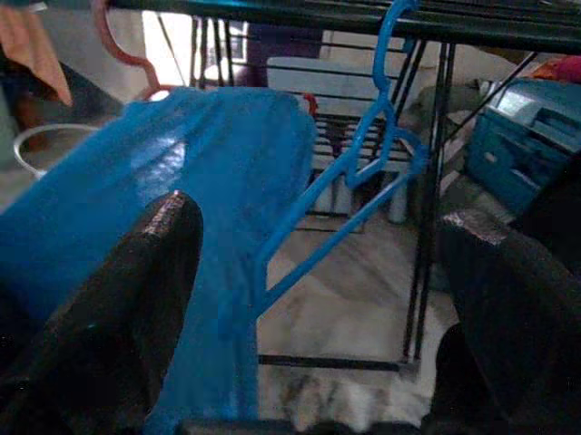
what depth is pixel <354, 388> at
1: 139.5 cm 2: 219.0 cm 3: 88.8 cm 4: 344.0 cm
3: 88.8 cm
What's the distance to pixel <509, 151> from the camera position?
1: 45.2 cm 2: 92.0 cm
2: 92.0 cm
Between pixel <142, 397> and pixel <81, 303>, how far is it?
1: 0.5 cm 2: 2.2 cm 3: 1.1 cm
2: 2.2 cm
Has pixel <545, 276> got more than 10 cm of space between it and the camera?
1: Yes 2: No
2: No
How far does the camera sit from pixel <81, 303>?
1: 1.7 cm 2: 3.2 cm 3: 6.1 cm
3: 6.1 cm
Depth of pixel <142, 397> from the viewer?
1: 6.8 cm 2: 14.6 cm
1: 6.8 cm
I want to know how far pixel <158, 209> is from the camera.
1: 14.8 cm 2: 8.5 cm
2: 8.5 cm
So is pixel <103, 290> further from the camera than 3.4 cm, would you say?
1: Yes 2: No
1: Yes
